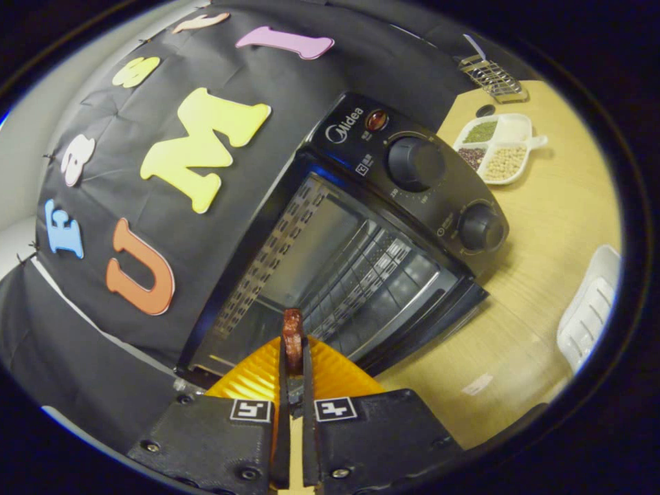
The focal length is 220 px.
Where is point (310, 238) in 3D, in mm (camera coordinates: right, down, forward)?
(-31, -16, 348)

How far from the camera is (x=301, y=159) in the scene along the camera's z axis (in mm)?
116

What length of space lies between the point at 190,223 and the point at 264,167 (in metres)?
0.249

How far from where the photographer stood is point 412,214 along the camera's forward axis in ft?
0.446

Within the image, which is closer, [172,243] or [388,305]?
[388,305]

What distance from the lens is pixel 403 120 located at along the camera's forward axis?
4.18 inches

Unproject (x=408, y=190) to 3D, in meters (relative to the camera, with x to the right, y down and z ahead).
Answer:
(0.049, -0.039, 0.125)

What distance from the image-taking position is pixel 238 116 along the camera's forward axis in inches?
16.83

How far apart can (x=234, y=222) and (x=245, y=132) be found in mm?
264

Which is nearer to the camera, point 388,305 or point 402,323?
point 402,323

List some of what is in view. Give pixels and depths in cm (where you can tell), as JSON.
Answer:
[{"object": "white slotted plastic tray", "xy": [588, 309]}, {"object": "small red indicator lamp", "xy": [377, 120], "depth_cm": 10.6}, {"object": "light wooden tabletop", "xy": [544, 227]}, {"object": "black toaster oven", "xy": [358, 227], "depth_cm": 35.2}]

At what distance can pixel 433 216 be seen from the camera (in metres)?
0.135

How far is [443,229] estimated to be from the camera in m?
0.140

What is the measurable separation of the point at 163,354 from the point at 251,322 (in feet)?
2.096

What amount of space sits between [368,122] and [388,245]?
19.9 cm

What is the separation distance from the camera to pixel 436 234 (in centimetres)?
14.2

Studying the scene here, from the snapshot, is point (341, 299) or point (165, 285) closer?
point (341, 299)

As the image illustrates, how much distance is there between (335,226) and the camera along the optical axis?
13.70 inches
